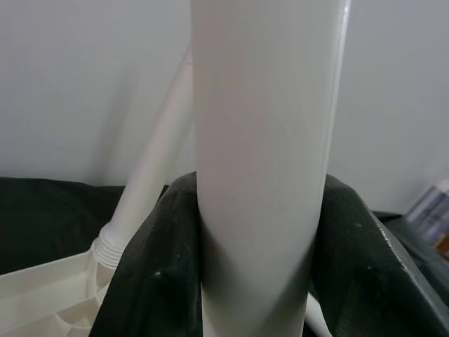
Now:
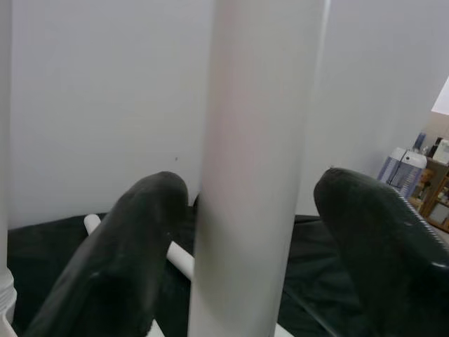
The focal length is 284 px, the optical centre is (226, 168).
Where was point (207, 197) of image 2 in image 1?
moved
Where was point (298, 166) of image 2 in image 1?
moved
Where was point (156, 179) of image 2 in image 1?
on the gripper
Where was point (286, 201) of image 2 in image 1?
moved
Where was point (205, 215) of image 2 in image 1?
on the gripper
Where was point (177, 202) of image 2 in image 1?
on the gripper
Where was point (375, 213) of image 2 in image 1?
on the gripper
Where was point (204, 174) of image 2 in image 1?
moved
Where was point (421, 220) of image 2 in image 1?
on the gripper
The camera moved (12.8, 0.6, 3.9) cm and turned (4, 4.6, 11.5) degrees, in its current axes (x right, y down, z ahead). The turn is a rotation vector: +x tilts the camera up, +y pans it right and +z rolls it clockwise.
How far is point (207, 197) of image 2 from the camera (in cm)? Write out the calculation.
Match in image 1: it moved, so can't triangulate
Depth: about 8.9 cm
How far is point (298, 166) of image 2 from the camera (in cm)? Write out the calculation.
Match in image 1: it moved, so can't triangulate
Depth: about 8.5 cm
